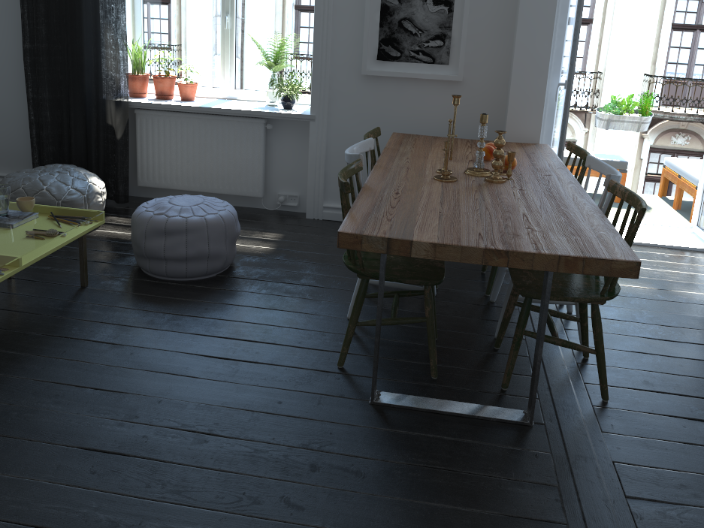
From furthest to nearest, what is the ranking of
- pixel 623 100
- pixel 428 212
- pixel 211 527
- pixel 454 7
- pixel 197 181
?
pixel 623 100, pixel 197 181, pixel 454 7, pixel 428 212, pixel 211 527

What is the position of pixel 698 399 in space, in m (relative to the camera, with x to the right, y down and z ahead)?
(1.42, 0.55, 2.82)

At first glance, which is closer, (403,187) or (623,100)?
(403,187)

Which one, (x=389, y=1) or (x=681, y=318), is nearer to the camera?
(x=681, y=318)

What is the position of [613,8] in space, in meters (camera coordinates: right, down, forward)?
(4.69, -4.56, 11.44)

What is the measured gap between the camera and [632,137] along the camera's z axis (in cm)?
1215

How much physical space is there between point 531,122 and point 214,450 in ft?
9.63

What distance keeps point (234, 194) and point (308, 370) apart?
2397 millimetres

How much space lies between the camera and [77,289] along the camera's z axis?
3475 millimetres

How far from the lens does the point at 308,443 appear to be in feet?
7.86

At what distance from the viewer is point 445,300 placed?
3.62 metres

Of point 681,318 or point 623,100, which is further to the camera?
point 623,100

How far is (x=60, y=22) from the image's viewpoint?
450cm

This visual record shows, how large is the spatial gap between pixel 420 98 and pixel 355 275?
141 centimetres

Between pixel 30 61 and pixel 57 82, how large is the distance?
0.25 metres

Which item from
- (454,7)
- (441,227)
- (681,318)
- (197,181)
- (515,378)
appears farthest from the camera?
(197,181)

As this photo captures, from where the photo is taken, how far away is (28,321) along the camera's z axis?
10.2 ft

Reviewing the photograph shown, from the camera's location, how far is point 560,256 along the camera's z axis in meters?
2.23

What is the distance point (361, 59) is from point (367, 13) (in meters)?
0.32

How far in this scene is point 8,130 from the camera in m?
5.00

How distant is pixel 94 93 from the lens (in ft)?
15.2

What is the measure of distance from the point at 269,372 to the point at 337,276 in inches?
44.5

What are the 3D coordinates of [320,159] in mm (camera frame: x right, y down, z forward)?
(-226, -748, 4697)
